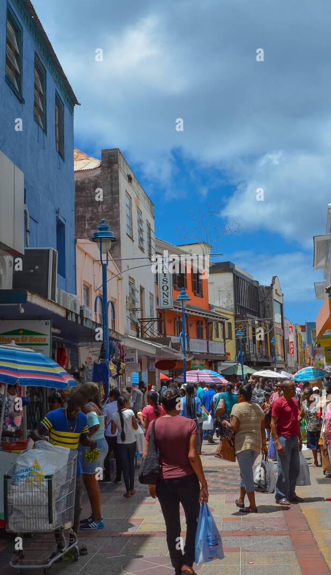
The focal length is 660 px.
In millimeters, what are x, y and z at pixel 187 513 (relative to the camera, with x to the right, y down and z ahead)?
(189, 1937, 5662)

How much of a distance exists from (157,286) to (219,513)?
1086 inches

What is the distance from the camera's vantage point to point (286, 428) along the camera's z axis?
9215 millimetres

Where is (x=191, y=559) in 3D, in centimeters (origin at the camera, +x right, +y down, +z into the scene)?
(22, 231, 560)

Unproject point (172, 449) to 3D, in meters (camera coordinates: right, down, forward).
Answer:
(0.06, 1.39, 5.66)

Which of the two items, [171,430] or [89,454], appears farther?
[89,454]

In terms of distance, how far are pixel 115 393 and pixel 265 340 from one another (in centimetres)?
6057

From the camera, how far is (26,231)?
14004 millimetres

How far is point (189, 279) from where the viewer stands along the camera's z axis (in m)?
45.7

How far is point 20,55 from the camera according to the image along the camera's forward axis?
45.8 feet

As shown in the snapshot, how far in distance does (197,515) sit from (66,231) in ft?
43.1

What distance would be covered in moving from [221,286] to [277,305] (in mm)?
19455

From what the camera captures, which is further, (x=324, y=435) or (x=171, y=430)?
(x=324, y=435)

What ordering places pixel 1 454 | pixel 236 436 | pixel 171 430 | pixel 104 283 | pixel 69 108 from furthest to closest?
pixel 69 108
pixel 104 283
pixel 236 436
pixel 1 454
pixel 171 430

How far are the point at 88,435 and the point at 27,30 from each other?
10471mm

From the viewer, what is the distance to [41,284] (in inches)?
489

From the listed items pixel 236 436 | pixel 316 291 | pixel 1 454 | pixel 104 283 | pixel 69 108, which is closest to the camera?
pixel 1 454

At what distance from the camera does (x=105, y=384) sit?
15.2 metres

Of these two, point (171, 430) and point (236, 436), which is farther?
point (236, 436)

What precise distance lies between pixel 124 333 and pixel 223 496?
55.8 feet

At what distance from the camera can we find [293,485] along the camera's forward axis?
9372 millimetres

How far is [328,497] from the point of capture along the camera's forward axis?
30.7 ft

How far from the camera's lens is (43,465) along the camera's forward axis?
19.8 ft
